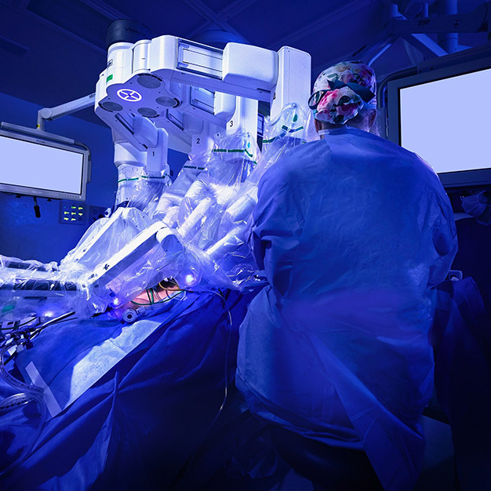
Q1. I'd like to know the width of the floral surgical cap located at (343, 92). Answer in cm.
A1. About 23.1 cm.

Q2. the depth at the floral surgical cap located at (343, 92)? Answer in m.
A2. 1.268 m.

